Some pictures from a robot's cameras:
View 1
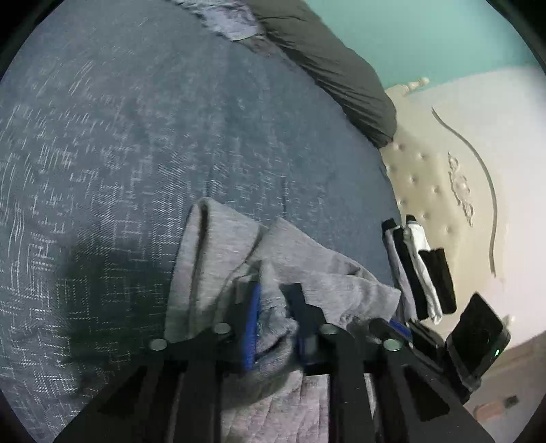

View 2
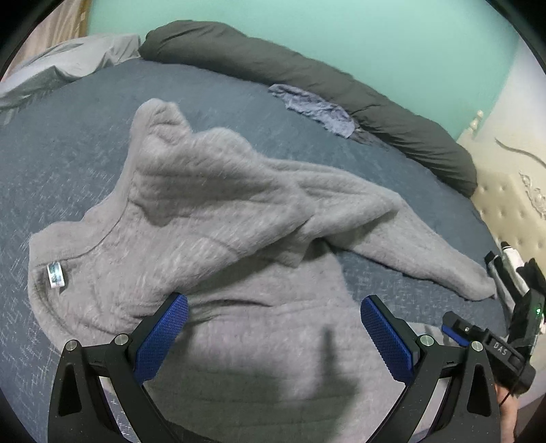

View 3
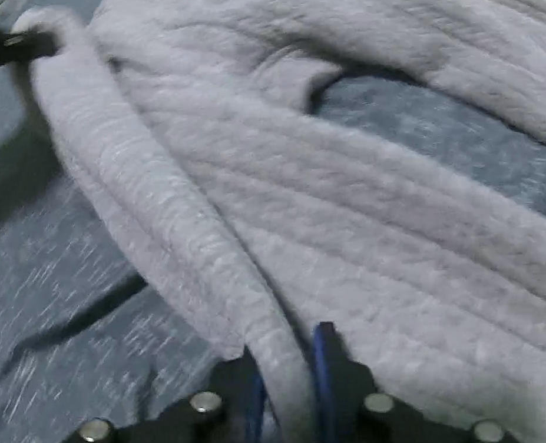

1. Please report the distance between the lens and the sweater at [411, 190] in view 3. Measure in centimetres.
13.0 cm
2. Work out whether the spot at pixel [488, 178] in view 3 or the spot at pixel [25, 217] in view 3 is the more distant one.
the spot at pixel [25, 217] in view 3
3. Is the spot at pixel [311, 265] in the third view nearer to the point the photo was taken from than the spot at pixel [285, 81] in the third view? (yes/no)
yes
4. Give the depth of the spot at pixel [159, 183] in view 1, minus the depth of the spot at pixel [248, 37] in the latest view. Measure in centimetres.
-5.0 cm
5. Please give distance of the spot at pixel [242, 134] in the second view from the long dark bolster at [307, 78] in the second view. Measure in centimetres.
51.3 cm
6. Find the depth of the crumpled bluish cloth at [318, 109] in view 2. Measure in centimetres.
60.8 cm
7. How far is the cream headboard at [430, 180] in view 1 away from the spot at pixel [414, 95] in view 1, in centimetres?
61.5 cm
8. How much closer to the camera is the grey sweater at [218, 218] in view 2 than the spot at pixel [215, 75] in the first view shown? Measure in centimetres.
8.8 cm
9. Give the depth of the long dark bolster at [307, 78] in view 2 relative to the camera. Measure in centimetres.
62.0 cm
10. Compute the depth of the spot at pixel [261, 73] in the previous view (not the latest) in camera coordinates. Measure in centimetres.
59.2 cm
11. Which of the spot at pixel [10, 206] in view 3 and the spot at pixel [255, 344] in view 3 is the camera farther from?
the spot at pixel [10, 206] in view 3
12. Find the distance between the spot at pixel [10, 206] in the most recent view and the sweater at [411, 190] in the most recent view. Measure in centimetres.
28.2 cm
